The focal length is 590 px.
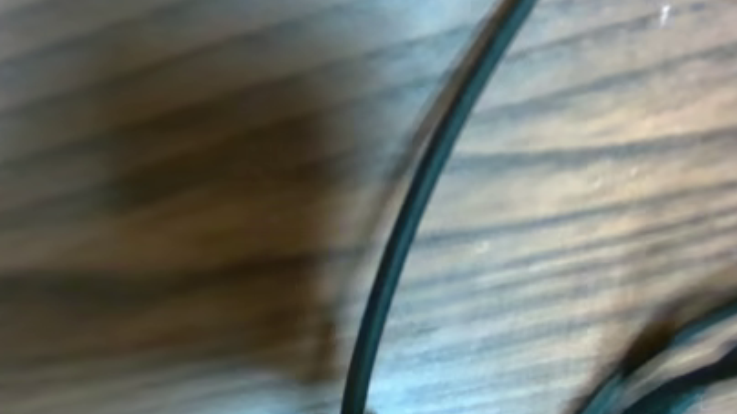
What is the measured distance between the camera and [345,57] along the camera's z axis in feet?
0.288

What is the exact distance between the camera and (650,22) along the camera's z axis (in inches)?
3.71

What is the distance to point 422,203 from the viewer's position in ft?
0.303

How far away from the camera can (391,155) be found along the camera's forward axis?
9.2 cm

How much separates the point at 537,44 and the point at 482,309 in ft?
0.141

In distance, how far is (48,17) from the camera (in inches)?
3.15

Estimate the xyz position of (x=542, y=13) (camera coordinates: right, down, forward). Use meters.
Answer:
(0.026, -0.029, 0.091)

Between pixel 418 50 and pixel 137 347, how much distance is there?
0.063 meters

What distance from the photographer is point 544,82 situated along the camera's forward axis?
9.3cm

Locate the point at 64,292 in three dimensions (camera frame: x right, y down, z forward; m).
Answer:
(-0.046, 0.013, 0.088)

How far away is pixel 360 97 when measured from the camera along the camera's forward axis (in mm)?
89

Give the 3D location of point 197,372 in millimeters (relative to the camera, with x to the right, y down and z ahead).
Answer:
(-28, 27, 93)

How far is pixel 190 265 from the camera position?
0.090m

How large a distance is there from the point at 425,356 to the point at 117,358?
50 millimetres

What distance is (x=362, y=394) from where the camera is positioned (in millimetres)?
94

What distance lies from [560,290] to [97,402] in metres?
0.079

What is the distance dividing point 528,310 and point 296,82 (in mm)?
54

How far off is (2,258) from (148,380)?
0.028 m
